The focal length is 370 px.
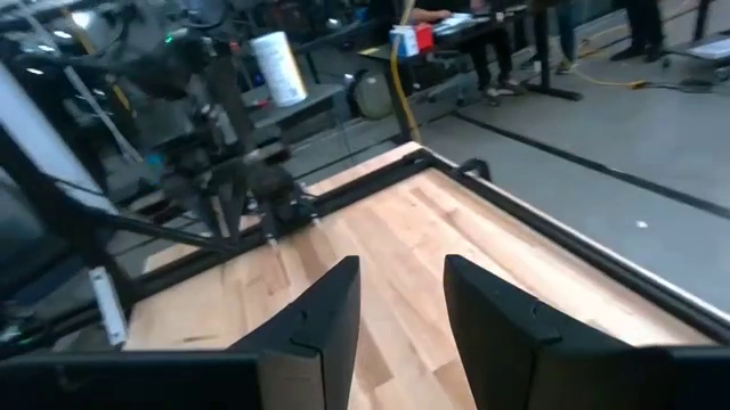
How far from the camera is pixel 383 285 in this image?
0.612 metres

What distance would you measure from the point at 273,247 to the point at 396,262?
0.972 feet

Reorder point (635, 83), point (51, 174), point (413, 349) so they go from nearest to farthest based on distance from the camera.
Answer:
1. point (413, 349)
2. point (51, 174)
3. point (635, 83)

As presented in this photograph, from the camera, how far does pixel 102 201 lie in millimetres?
727

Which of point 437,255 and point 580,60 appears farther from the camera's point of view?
point 580,60

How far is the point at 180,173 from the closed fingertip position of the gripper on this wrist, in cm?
34.1

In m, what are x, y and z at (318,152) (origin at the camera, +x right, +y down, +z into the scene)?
(-0.485, -0.500, 3.314)

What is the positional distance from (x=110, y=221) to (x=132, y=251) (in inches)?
5.53

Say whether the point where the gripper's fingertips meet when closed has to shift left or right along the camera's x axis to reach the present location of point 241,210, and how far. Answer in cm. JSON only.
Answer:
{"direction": "left", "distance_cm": 15.1}

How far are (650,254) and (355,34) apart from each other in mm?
2961

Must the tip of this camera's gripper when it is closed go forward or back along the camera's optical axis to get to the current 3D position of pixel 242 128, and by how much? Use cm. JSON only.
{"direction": "forward", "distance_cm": 28.0}

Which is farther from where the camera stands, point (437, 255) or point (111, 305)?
point (111, 305)

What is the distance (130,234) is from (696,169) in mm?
2597

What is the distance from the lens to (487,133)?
305.2cm

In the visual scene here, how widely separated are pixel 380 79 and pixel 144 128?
11.035 feet

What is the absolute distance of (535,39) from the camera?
3.144 metres

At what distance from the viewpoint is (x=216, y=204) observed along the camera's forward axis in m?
0.393

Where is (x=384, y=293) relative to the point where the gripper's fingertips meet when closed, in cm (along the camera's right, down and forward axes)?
(0.8, 11.9, 48.8)

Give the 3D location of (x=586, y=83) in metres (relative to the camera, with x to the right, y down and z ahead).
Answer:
(1.909, -1.114, 3.292)

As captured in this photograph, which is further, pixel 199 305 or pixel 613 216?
pixel 613 216

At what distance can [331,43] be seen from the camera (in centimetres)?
346.9

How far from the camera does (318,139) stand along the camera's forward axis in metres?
3.583

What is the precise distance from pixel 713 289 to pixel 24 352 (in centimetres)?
213.6

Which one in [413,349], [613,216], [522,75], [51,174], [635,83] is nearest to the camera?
[413,349]

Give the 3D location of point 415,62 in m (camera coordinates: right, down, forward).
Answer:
(0.276, -0.951, 2.409)

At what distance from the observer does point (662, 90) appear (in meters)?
2.846

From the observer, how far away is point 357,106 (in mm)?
3632
